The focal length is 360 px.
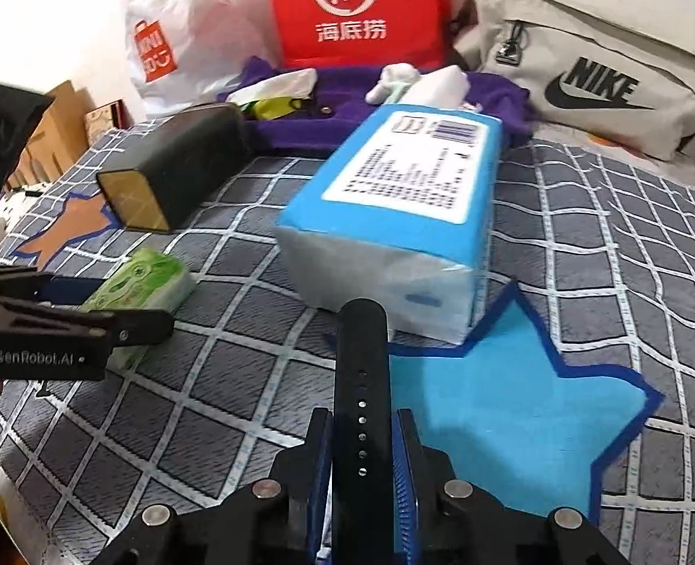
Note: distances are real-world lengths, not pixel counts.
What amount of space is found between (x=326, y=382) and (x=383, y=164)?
0.360 ft

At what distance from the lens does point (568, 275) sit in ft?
0.615

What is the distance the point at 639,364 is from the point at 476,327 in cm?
8.8

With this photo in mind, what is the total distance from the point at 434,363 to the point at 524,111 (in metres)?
0.320

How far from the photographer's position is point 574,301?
17.4cm

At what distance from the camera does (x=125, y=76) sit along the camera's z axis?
2.196 ft

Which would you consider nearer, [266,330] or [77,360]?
[77,360]

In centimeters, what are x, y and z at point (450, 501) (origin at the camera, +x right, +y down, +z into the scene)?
(2.2, 4.7, 6.6)

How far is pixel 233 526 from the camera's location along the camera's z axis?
2.27 inches

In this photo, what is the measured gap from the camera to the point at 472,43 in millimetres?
375

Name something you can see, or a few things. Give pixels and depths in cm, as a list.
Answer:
- big blue tissue pack (402,202): 15.4 cm
- black watch strap (361,397): 12.4 cm
- grey Nike bag (590,85): 30.7 cm
- blue star (520,397): 13.9 cm

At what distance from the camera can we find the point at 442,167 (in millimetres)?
172

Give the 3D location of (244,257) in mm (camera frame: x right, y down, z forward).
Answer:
(-66, -17, 228)

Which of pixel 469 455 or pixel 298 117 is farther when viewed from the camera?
pixel 298 117

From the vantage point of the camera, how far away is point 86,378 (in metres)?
0.116

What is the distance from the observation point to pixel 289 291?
0.664ft

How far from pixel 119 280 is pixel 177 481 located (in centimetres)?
12.7

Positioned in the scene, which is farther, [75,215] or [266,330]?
[75,215]
